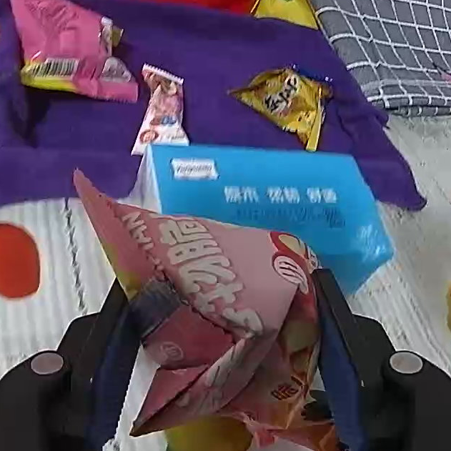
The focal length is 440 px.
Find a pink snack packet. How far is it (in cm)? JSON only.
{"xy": [67, 40], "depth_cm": 29.7}
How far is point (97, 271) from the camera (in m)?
0.26
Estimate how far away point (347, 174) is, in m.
0.30
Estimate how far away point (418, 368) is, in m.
0.07
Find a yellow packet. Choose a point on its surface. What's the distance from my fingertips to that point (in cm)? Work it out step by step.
Where the fingertips would meet: at (223, 282), depth ≈ 13.1 cm
Yellow packet: at (289, 98), depth ≈ 36.7 cm
Forward = object depth - fingertip depth = 36.7 - 13.1 = 23.6 cm
Right of the fingertips ≈ 5.6 cm
Down from the fingertips ≈ -9.4 cm
Total distance = √(forward² + right² + down²) = √(23.6² + 5.6² + (-9.4)²) = 26.0 cm
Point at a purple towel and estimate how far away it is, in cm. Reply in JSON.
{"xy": [19, 144], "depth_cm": 25.7}
